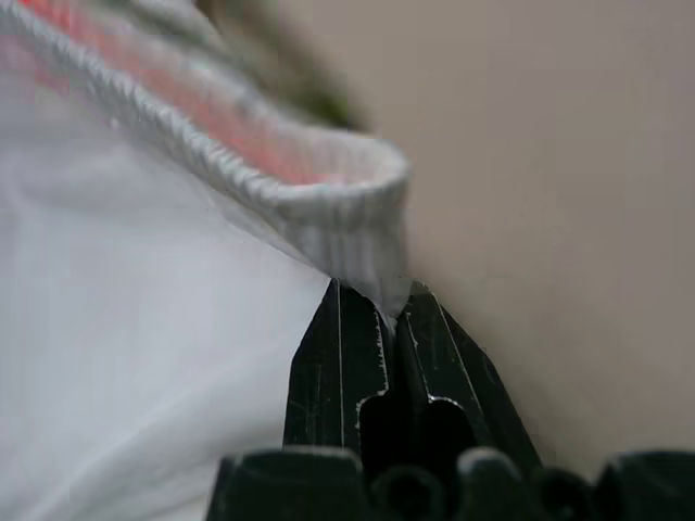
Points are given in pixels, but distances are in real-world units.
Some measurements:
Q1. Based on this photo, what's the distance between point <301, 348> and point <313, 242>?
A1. Somewhere around 1.8cm.

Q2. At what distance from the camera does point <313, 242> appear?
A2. That's 7.3cm.

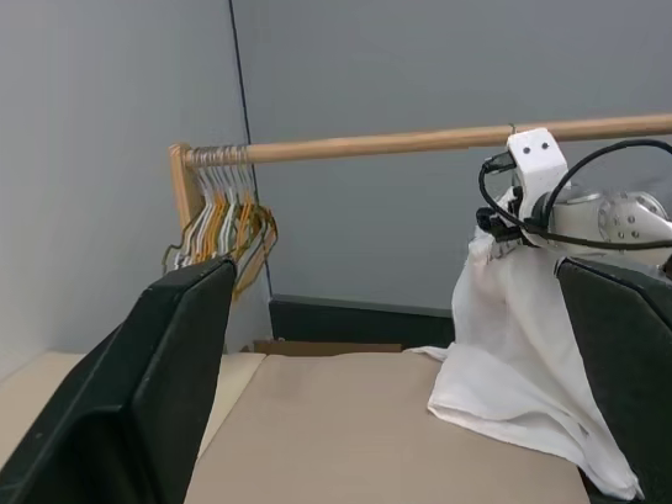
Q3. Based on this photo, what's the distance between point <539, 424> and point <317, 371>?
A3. Somewhere around 30.7cm.

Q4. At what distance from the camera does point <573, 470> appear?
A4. That's 44.4cm.

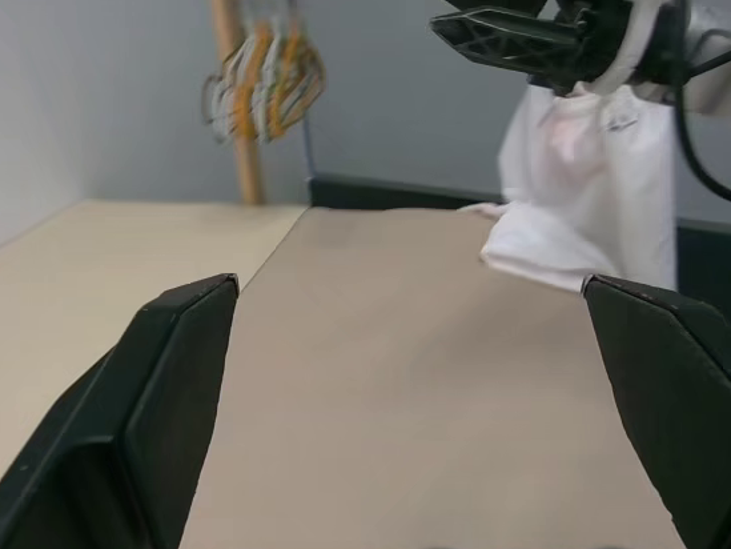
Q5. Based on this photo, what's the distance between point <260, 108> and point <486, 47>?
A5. Somewhere around 40.0cm.

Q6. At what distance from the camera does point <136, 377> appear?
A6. That's 6.5cm.

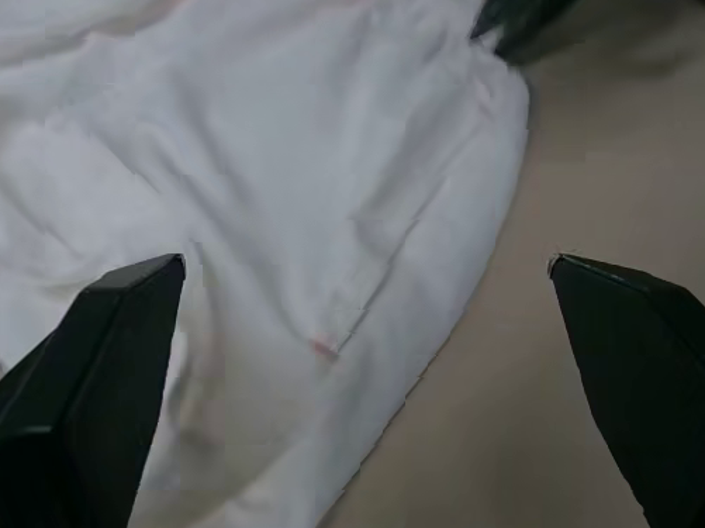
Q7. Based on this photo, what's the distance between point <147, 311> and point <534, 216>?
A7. Somewhere around 17.3cm.

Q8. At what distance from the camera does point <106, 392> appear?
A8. That's 6.6cm.

